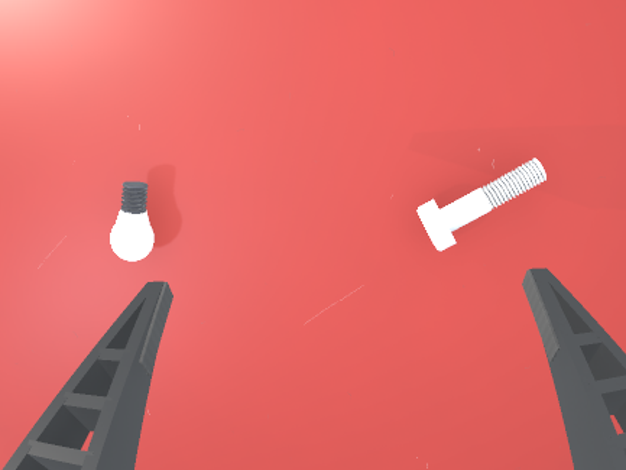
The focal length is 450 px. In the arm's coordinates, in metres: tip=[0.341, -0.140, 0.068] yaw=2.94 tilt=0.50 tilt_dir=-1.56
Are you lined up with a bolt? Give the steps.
Bolt: pixel (477, 203)
Where the gripper would land: (365, 224)
Gap right in the image ≈ 0.044 m
Gap up in the image ≈ 0.011 m
Image right, in the arm's axes = (cos(yaw), sin(yaw)) = (cos(2.94), sin(2.94)) = (-0.980, 0.200)
Image up, in the arm's axes = (-sin(yaw), cos(yaw)) = (-0.200, -0.980)
Move = gap right × image right + gap up × image up = 0.044 × (-0.980, 0.200) + 0.011 × (-0.200, -0.980) = (-0.045, -0.002) m
Goal = tip + move = (0.341, -0.140) + (-0.045, -0.002) = (0.296, -0.142) m
Distance to move = √((-0.045)² + (-0.002)²) = 0.045 m
Lined up (within 0.02 m)? 0.045 ≥ 0.02, so no
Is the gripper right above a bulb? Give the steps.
Bulb: pixel (132, 224)
Where the gripper would land: (365, 224)
Gap right in the image ≈ -0.097 m
Gap up in the image ≈ 0.005 m
Image right, in the arm's axes = (cos(yaw), sin(yaw)) = (cos(2.94), sin(2.94)) = (-0.980, 0.200)
Image up, in the arm's axes = (-sin(yaw), cos(yaw)) = (-0.200, -0.980)
Move = gap right × image right + gap up × image up = -0.097 × (-0.980, 0.200) + 0.005 × (-0.200, -0.980) = (0.094, -0.024) m
Goal = tip + move = (0.341, -0.140) + (0.094, -0.024) = (0.435, -0.164) m
Distance to move = √(0.094² + (-0.024)²) = 0.097 m
Lined up (within 0.02 m)? 0.097 ≥ 0.02, so no
